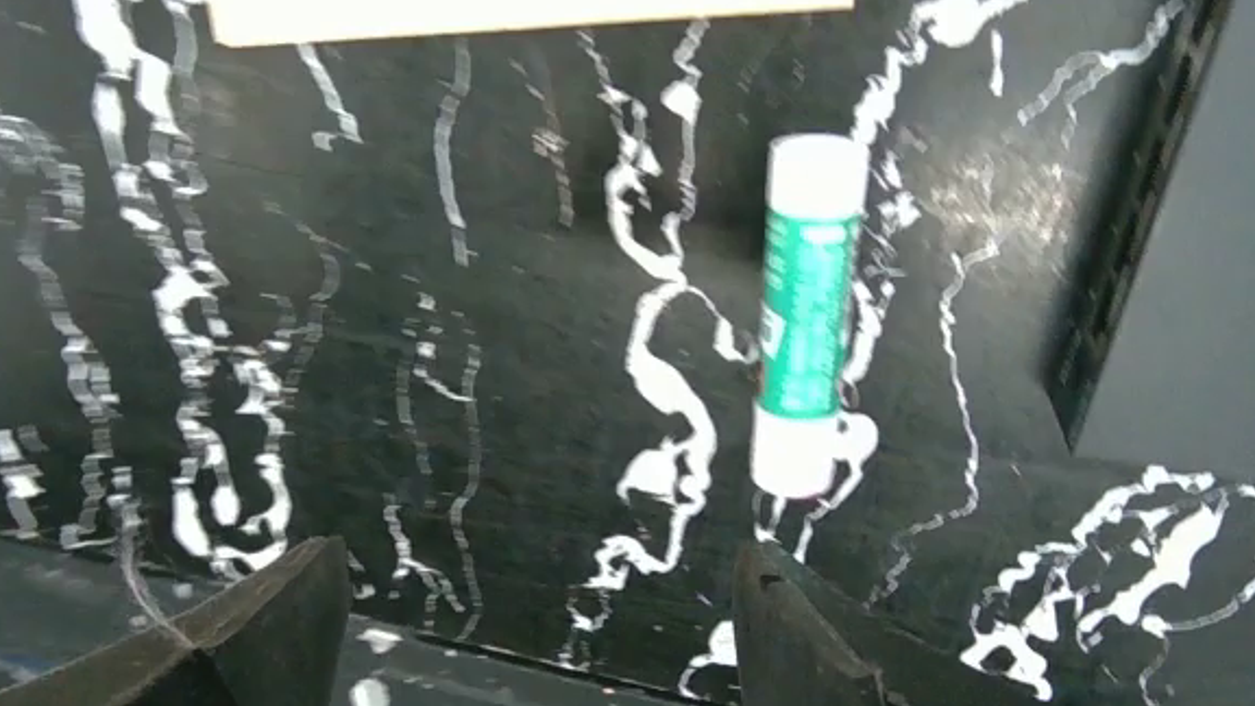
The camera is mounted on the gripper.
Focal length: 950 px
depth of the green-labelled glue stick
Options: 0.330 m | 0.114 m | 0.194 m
0.194 m
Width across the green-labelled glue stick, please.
0.018 m
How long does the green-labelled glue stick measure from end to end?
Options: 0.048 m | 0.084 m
0.084 m
